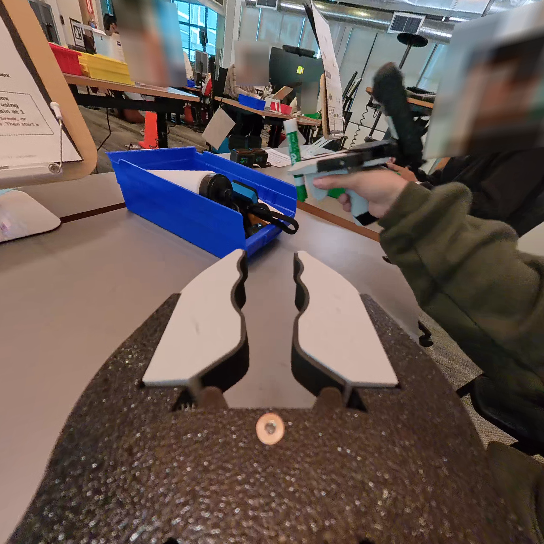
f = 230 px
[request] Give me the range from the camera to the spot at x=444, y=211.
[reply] Approx. 278 mm
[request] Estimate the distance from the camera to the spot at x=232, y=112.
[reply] Approx. 3149 mm
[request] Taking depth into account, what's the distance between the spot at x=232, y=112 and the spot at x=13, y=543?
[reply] Approx. 3872 mm
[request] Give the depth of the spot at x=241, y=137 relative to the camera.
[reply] Approx. 778 mm
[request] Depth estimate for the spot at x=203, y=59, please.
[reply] Approx. 3978 mm
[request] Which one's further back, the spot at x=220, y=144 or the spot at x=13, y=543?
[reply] The spot at x=220, y=144
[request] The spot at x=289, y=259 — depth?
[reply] Approx. 444 mm
